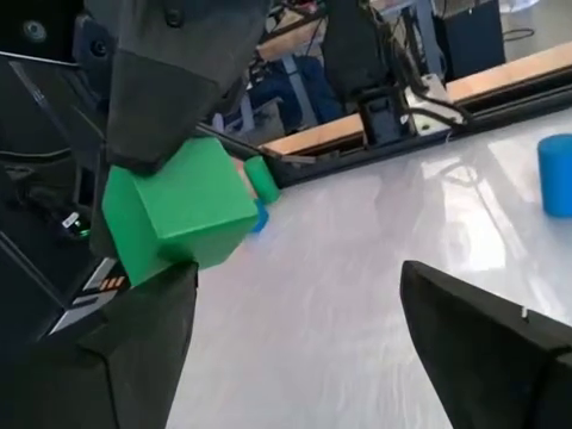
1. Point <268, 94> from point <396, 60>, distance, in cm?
Approximately 147.3cm.
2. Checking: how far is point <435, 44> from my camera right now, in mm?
1826mm, roughly.
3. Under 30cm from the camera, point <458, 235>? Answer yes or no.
No
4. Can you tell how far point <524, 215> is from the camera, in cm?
Roughly 35.1cm.
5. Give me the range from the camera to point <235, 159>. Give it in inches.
About 21.8in from the camera.
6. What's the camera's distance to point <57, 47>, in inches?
6.1in from the camera.
